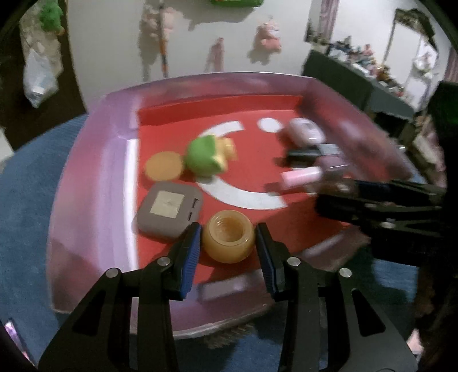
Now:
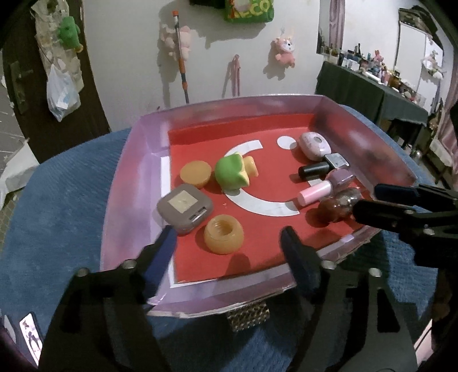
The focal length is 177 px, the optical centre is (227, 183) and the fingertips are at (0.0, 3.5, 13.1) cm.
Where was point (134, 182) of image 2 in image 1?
[93, 169]
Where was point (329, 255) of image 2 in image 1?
[325, 255]
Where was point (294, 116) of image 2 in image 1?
[280, 97]
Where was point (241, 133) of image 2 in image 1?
[219, 113]
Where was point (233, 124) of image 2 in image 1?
[210, 102]
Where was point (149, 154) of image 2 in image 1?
[114, 137]
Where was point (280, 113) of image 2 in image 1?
[265, 93]
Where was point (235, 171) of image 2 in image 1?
[208, 155]
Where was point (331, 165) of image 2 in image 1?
[320, 153]
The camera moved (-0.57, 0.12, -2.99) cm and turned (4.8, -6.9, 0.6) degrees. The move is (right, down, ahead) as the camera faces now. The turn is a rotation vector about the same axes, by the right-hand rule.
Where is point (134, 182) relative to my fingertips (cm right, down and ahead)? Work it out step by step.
Match in image 1: (93, 169)
Lens distortion: too large to triangulate
Depth: about 17.0 cm
Right of the camera: about -9.9 cm
Down from the camera: about -0.1 cm
Offset = (right, down, depth) - fingertips = (-9.9, -0.1, 17.0) - (0.0, 3.5, 13.1) = (-9.9, -3.6, 3.9) cm
Between the fingers? no
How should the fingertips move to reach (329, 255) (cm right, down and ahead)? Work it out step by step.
Match in image 1: (325, 255)
Lens distortion: too large to triangulate
Depth: about 12.9 cm
Right of the camera: about 9.1 cm
Down from the camera: about 6.5 cm
Offset = (right, down, depth) - fingertips = (9.1, 6.5, 12.9) - (0.0, 3.5, 13.1) = (9.1, 3.0, -0.2) cm
Between the fingers? no
